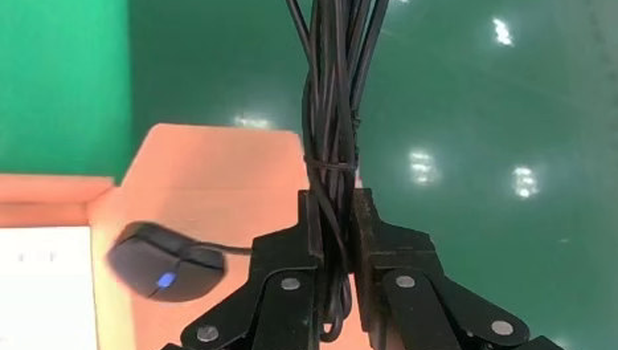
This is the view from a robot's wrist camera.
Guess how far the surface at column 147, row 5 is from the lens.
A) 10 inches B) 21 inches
B) 21 inches
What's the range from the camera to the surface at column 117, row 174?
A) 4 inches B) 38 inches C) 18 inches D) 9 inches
C) 18 inches
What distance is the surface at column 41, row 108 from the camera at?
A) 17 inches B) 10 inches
A) 17 inches
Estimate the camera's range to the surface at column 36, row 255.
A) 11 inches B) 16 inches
B) 16 inches
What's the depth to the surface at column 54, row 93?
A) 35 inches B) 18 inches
B) 18 inches
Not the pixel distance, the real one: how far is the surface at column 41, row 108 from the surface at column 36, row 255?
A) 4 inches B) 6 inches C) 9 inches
A) 4 inches
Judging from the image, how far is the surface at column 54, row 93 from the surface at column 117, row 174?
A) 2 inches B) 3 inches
B) 3 inches
